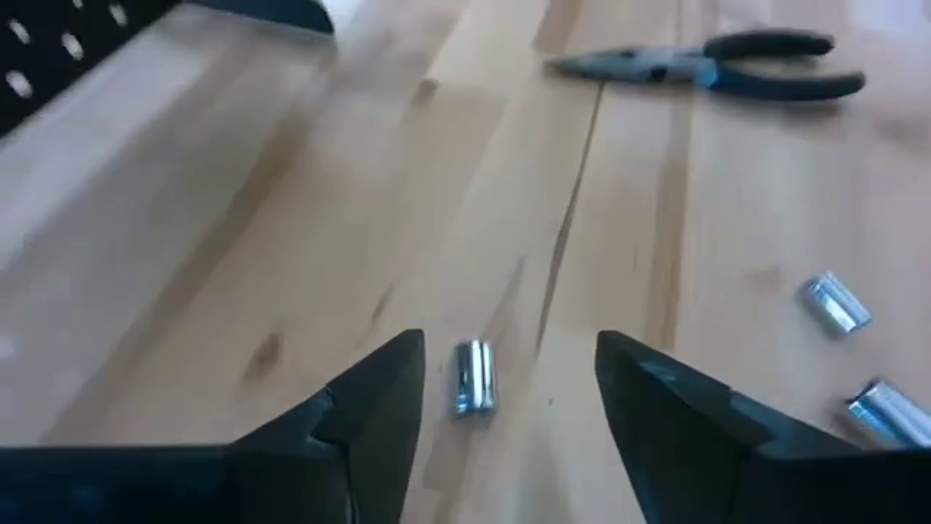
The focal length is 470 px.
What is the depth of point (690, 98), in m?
0.233
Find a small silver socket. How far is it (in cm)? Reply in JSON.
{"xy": [473, 380], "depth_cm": 14.5}
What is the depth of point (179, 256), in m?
0.169
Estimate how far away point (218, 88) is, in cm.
22.3
